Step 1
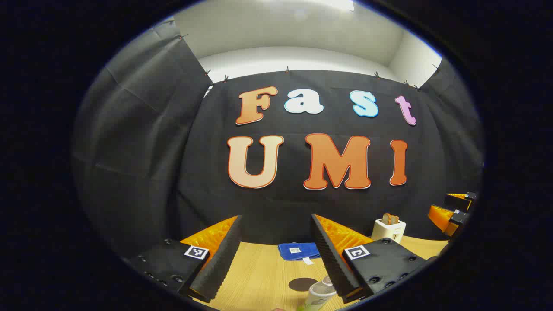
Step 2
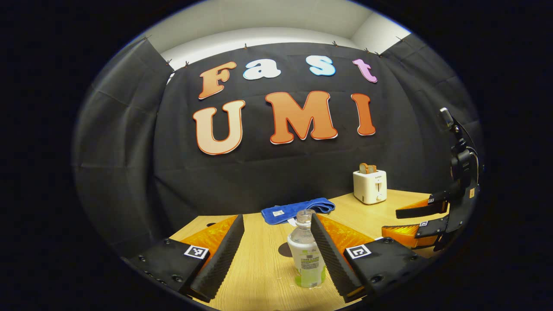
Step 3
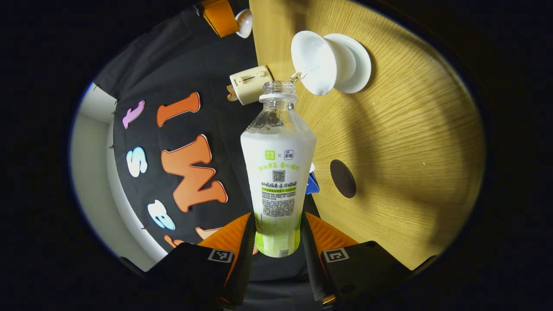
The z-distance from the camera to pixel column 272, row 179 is nine centimetres.
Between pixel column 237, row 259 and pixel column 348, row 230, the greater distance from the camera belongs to pixel column 348, row 230.
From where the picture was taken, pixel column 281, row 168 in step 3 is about nine centimetres away.
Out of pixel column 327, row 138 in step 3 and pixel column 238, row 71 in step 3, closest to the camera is pixel column 327, row 138 in step 3.
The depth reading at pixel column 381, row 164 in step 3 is fifteen centimetres.
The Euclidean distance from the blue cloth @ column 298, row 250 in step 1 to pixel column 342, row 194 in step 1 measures thirty-nine centimetres.
